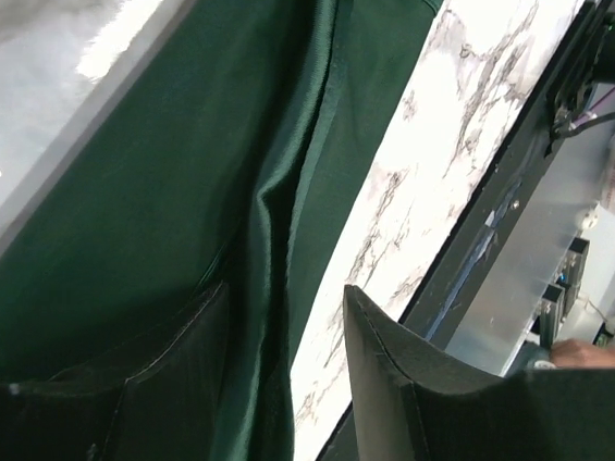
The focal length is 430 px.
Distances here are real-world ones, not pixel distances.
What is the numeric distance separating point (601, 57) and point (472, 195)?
0.716ft

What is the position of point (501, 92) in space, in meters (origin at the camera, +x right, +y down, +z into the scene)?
(0.145, -0.103, 0.320)

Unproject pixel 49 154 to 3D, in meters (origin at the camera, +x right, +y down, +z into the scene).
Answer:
(-0.068, -0.020, 0.111)

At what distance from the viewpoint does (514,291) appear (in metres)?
0.590

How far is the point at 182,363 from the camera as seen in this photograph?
0.091 metres

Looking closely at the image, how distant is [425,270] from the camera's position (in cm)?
33.0

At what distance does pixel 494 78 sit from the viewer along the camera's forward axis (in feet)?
0.990

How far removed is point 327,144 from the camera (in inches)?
6.22

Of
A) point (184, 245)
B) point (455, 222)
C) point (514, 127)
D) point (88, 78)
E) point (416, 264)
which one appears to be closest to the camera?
point (88, 78)

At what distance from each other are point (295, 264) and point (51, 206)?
0.086m

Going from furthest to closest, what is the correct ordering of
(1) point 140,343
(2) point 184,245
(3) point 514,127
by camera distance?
(3) point 514,127 > (2) point 184,245 > (1) point 140,343

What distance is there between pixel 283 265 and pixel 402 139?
12.0 cm

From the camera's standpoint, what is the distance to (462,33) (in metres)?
0.246

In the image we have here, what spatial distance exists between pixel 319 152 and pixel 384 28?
0.204 ft

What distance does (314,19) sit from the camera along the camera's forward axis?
0.142m

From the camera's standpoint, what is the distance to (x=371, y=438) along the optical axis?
9.2 centimetres

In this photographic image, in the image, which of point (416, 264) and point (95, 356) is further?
point (416, 264)

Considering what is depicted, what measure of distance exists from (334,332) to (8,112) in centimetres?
20.0

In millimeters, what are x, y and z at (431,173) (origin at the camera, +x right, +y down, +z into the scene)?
(81, -37, 280)

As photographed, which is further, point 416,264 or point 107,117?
point 416,264

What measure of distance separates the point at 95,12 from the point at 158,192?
0.164 feet

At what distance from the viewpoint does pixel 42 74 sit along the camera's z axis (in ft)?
0.341

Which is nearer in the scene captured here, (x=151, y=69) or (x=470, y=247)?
(x=151, y=69)
